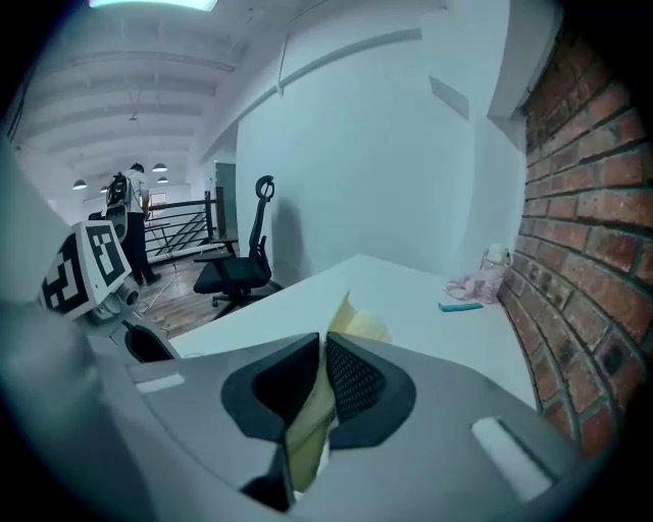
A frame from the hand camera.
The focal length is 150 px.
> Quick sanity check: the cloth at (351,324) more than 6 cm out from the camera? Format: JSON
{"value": true}
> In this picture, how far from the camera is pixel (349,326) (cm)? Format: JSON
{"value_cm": 10.6}
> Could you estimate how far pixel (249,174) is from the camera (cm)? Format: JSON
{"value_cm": 158.0}
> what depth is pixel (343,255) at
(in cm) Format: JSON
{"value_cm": 98.2}
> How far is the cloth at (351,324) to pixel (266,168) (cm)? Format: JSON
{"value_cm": 164.8}
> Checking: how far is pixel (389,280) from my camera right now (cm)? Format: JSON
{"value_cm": 47.8}
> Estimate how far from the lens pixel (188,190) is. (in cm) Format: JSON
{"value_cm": 300.4}
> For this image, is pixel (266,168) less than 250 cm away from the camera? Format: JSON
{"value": true}
